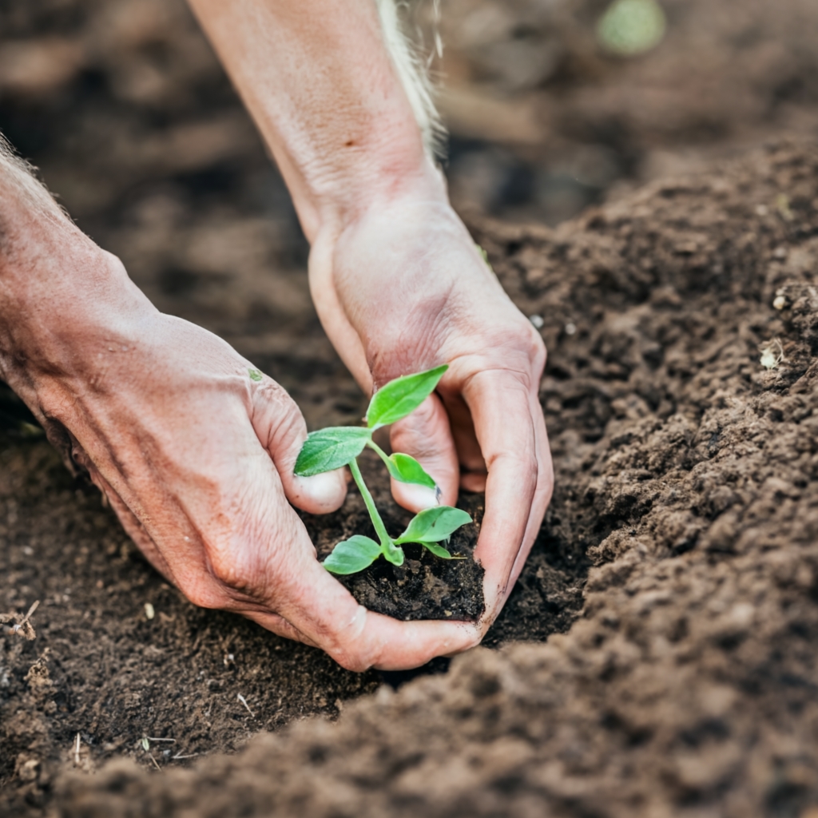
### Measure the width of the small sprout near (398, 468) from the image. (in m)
The physical width of the small sprout near (398, 468) comes out to 0.068m.

